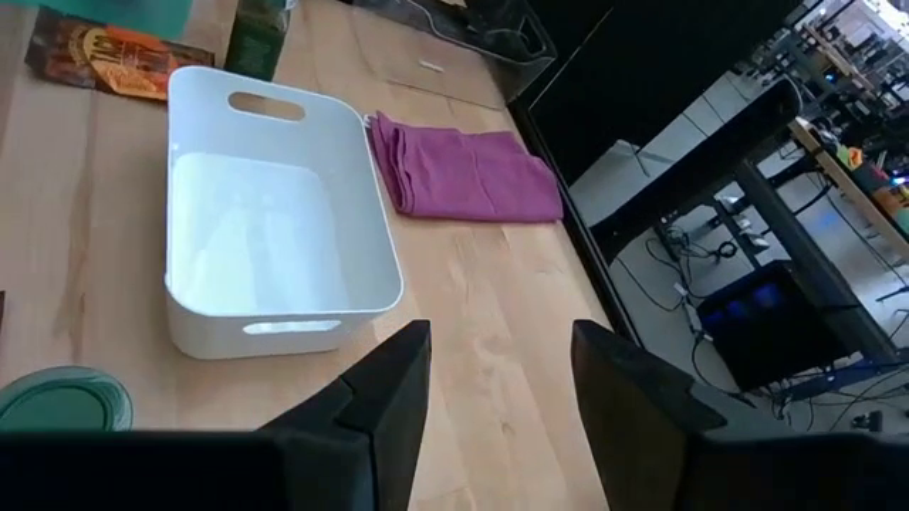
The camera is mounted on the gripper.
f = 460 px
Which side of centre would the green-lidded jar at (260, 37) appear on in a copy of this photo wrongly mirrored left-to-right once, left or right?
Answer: Right.
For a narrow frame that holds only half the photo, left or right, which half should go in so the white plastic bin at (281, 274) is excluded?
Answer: Right.
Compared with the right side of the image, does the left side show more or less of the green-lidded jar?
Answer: More.
